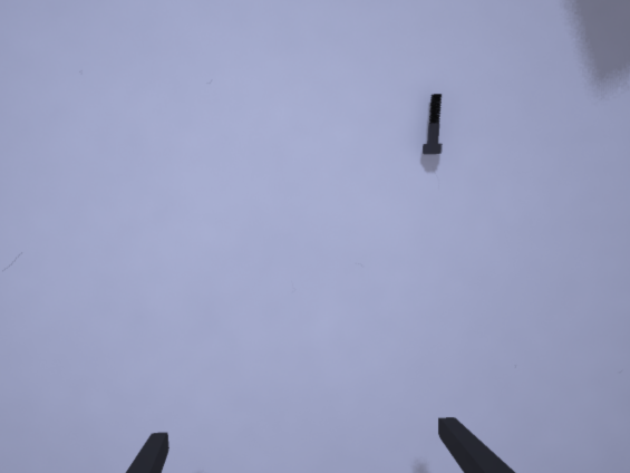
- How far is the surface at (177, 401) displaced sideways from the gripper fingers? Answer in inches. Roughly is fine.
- Just about 2 inches to the left.
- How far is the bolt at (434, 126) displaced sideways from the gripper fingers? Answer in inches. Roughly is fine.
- Just about 2 inches to the right.
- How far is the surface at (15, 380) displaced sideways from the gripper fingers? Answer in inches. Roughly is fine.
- Just about 5 inches to the left.
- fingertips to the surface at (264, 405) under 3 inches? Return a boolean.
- True
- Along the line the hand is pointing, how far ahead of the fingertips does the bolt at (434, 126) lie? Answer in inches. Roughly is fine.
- The bolt at (434, 126): 1 inch.
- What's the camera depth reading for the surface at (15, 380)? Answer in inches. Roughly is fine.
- Roughly 7 inches from the viewpoint.
